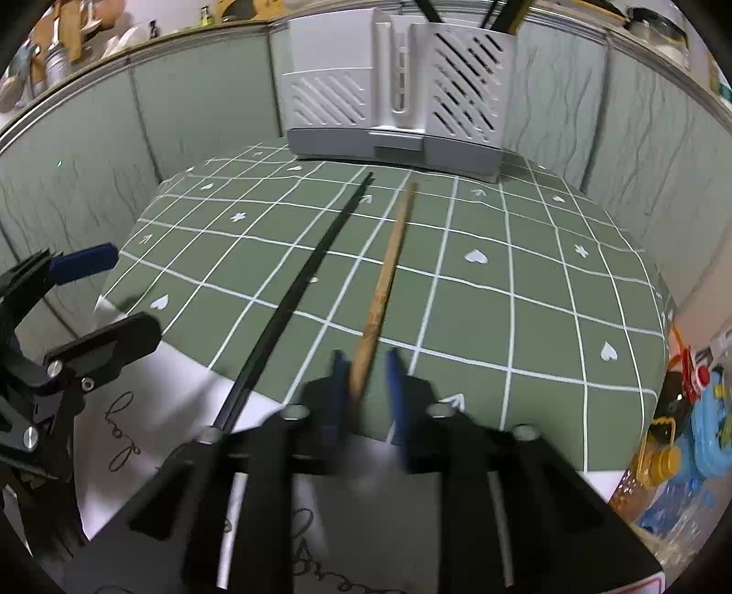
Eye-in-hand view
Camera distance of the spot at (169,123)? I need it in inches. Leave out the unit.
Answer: 19.6
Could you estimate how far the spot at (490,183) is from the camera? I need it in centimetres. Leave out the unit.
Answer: 25.6
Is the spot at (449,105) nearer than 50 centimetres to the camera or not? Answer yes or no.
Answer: yes
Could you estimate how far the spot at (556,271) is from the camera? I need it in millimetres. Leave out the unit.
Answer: 165
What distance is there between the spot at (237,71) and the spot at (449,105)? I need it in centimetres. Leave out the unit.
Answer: 74.1
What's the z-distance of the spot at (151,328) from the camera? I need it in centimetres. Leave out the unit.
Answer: 8.8
